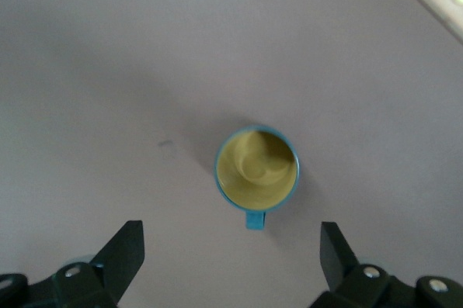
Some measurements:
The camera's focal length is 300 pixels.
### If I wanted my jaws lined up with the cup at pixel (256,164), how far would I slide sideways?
right: 1.7 centimeters

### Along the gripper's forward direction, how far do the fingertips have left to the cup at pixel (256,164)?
21.8 centimeters

